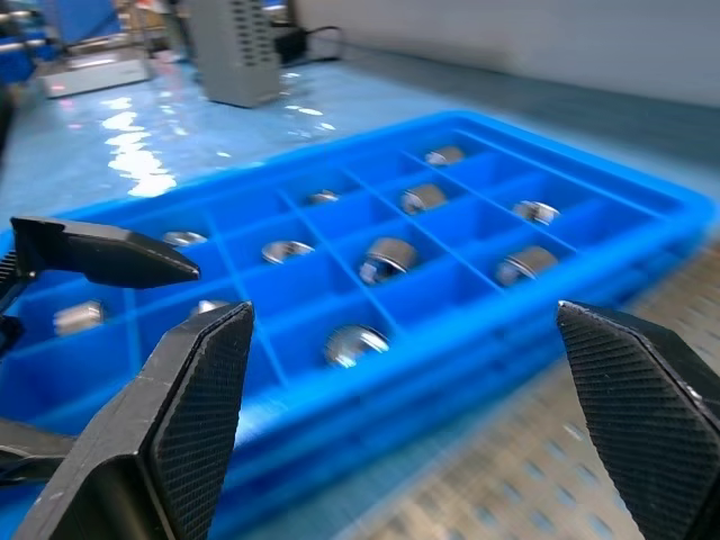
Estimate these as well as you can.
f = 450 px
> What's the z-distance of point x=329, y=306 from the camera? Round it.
Its depth is about 9 in.
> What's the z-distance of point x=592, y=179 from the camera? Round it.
Its depth is about 11 in.
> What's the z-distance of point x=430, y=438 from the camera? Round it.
Its depth is about 8 in.
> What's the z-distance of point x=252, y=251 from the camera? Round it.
Its depth is about 11 in.
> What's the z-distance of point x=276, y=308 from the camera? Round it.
Its depth is about 10 in.
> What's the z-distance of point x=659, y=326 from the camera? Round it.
Its depth is about 3 in.
